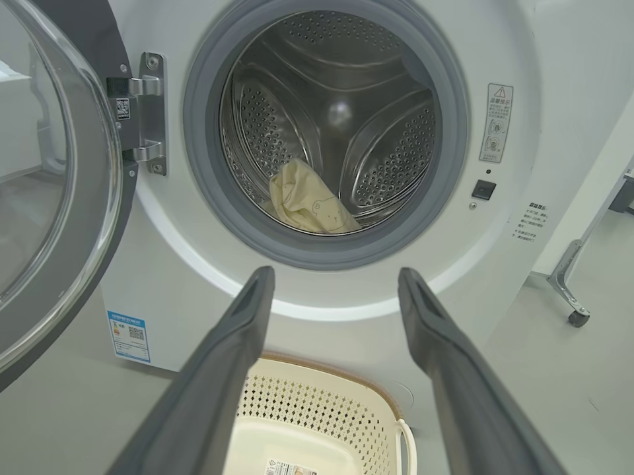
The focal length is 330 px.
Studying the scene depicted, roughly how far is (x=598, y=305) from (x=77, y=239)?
1.57 meters

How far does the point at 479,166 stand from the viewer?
356 mm

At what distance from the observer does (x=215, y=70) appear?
13.84 inches

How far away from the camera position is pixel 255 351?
0.289 ft

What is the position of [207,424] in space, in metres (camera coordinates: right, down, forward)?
(-0.021, 0.036, 0.062)

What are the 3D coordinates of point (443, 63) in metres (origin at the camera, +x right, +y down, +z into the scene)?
(0.128, -0.176, 0.312)

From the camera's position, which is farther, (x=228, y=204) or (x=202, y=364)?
(x=228, y=204)

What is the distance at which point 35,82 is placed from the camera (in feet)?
0.77

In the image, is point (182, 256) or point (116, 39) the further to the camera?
point (182, 256)

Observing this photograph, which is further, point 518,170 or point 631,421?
point 631,421

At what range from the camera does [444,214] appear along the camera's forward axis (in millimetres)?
392

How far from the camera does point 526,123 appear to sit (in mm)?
320

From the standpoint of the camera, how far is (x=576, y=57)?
10.94 inches

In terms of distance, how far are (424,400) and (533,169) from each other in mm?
402

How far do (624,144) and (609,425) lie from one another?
800 millimetres

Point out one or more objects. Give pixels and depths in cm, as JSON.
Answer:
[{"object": "cream perforated basket", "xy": [335, 410], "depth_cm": 53.1}, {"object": "white washing machine", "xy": [526, 119], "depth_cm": 31.9}]

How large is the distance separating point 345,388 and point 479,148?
403mm

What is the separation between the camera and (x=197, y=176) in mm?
412
